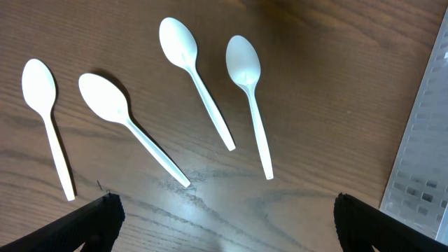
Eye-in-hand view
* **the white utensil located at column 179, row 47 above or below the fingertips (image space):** Above
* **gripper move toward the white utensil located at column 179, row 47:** Left by 5.2 centimetres, up by 3.9 centimetres, forward by 19.8 centimetres
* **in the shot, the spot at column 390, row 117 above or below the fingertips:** Above
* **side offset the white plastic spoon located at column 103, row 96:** Left by 13.8 centimetres
